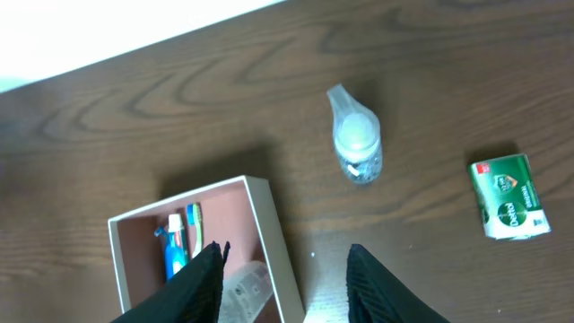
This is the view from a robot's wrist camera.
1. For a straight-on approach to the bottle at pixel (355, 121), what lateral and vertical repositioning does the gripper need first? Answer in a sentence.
Aligning the claw with the bottle at pixel (355, 121) in the end effector's frame takes 2.2 inches to the right and 0.1 inches up.
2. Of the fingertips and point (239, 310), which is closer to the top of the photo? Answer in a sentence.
The fingertips are nearer the top of the photo than point (239, 310).
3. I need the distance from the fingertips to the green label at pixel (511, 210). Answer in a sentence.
From the end effector fingertips to the green label at pixel (511, 210) it is 13.0 inches.
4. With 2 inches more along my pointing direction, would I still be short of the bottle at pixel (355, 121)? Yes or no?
Yes
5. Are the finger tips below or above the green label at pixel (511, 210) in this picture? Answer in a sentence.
The finger tips appear below the green label at pixel (511, 210) in the picture.
